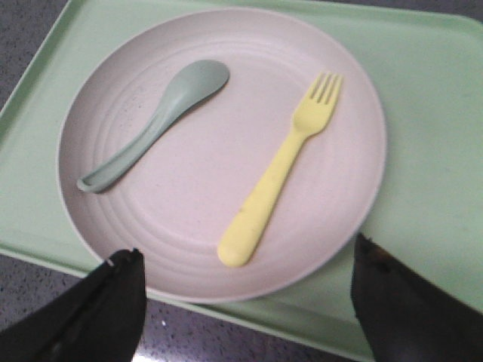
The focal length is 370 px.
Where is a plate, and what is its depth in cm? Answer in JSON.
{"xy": [171, 207], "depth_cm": 26.4}
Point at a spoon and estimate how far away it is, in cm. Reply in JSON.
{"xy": [198, 81], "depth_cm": 28.9}
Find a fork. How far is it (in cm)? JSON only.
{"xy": [312, 115], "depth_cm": 27.6}
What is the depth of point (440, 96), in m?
0.278
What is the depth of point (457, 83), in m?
0.281
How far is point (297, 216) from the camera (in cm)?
25.2
